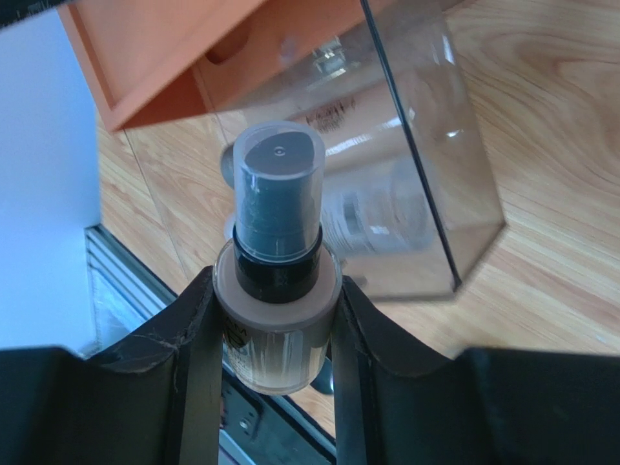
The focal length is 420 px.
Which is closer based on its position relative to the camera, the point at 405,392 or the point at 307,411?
the point at 405,392

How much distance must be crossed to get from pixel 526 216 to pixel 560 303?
55mm

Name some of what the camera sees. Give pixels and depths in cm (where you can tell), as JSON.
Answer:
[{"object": "orange drawer box", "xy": [157, 49], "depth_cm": 17.1}, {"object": "clear drawer", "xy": [434, 184]}, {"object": "beige bottle", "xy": [276, 334], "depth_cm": 11.3}]

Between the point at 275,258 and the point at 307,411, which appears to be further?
the point at 307,411

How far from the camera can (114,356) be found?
7.0 cm

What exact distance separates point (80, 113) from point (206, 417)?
558 millimetres

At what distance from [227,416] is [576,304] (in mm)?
438

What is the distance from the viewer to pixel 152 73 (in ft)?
0.582

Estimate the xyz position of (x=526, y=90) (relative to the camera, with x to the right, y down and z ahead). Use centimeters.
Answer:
(11.3, -7.5, 22.4)

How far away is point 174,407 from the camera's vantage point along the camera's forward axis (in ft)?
0.213

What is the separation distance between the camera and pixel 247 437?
52.3 centimetres

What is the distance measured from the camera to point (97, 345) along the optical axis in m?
0.789

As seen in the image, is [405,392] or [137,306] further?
[137,306]

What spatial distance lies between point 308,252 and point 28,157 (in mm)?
558

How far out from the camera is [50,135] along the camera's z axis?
520 millimetres

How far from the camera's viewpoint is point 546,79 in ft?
0.712

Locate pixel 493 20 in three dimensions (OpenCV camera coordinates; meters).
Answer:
(0.096, -0.112, 0.223)

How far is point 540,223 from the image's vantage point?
9.50 inches
